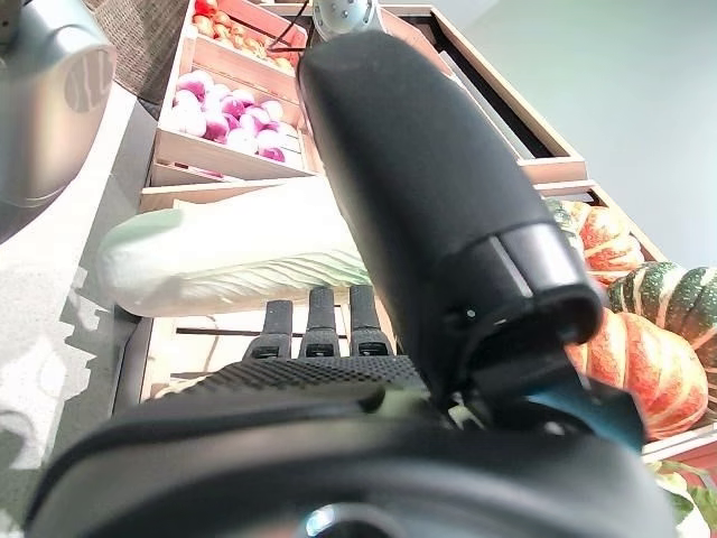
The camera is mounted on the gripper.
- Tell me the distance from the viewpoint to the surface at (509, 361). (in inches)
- I'd estimate 2.3 in.
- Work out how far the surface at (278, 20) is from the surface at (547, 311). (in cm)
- approx 146.9 cm
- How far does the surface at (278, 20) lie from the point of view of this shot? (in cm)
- About 120.3 cm.
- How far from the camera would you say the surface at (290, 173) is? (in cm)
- Somewhere near 70.0 cm.
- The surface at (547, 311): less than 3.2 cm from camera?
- no
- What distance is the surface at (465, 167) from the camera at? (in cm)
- That's 6.3 cm.
